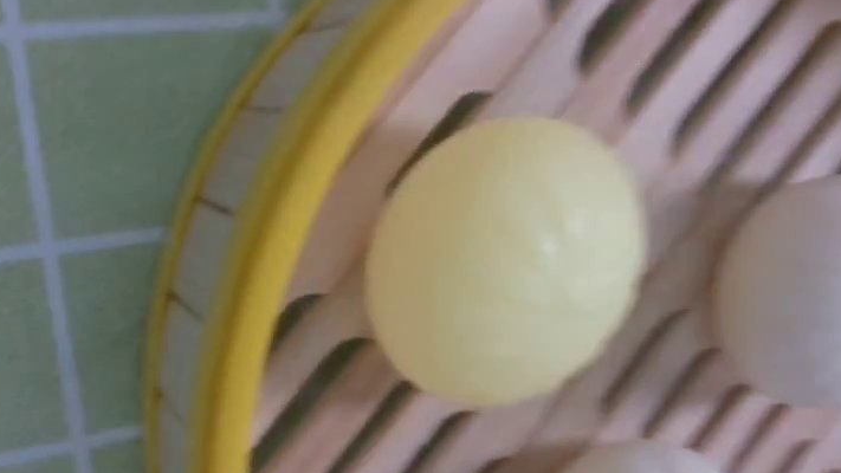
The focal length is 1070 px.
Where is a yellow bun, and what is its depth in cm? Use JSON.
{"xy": [506, 253], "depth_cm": 21.2}
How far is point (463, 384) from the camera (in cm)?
21.9
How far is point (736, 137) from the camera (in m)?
0.252
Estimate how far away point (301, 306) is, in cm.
21.0
